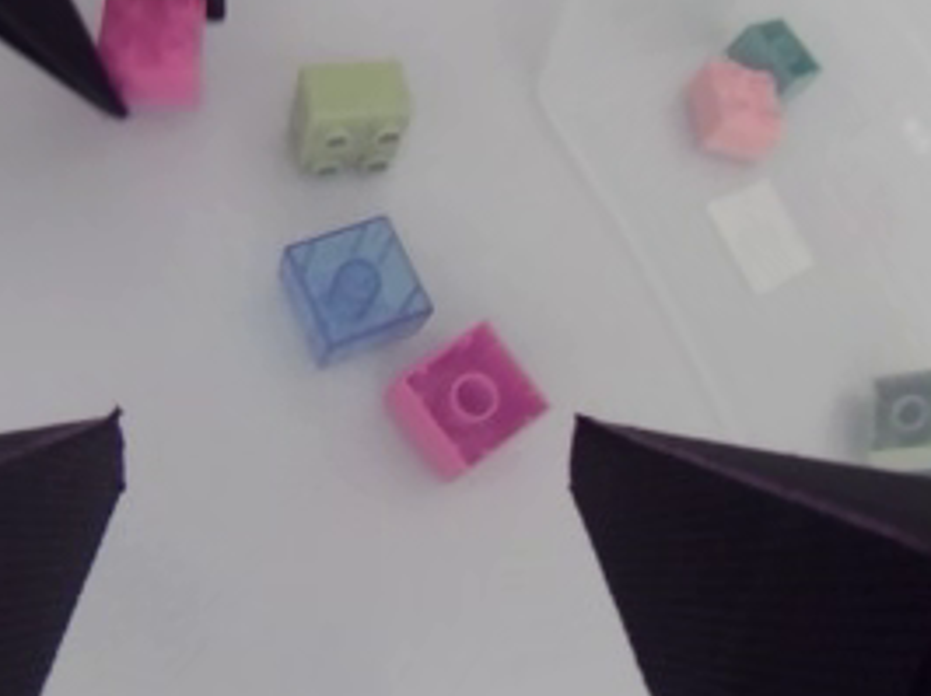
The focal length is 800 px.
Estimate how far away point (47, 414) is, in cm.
20.3
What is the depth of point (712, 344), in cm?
25.3
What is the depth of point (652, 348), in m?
0.25
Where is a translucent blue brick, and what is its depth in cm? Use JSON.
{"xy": [355, 288], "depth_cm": 21.6}
